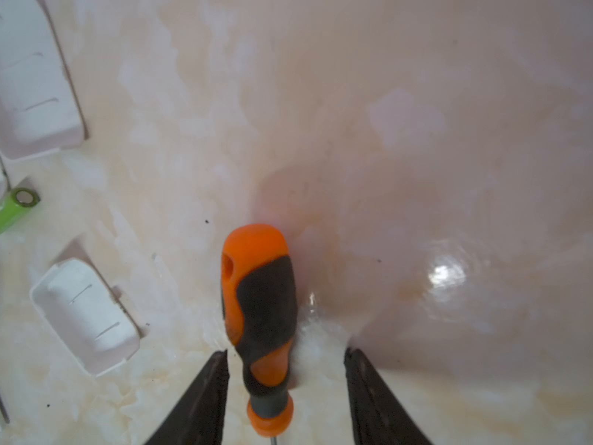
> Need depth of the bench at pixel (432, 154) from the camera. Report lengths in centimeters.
7.4cm.
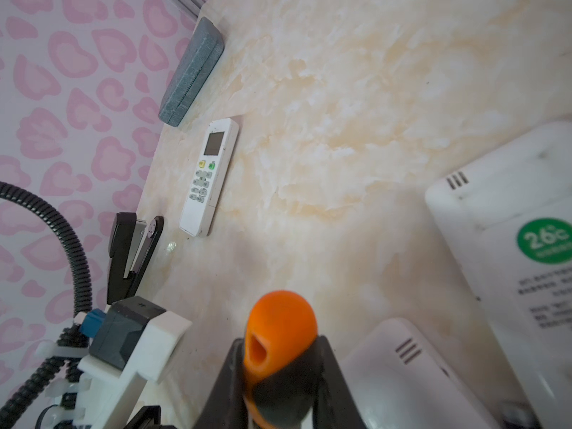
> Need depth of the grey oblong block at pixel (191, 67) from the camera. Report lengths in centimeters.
36.4cm.
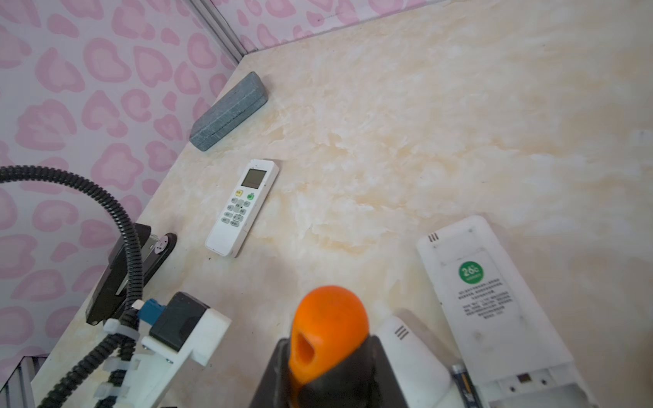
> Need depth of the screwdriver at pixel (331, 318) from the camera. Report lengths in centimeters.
7.4cm.
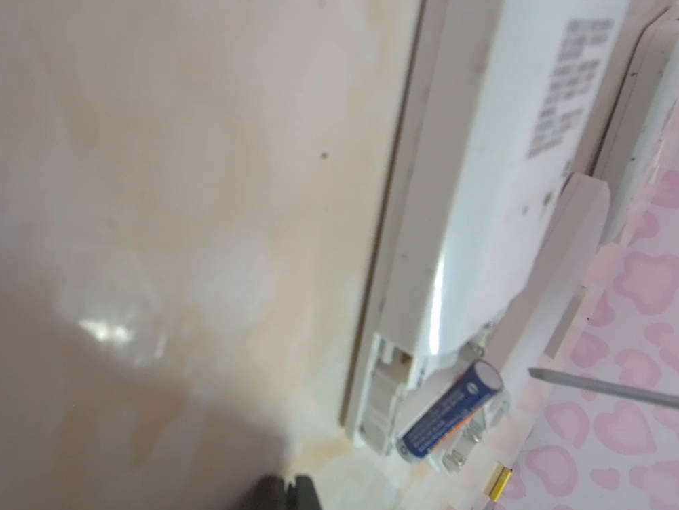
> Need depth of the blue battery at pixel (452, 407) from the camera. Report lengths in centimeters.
12.1cm.
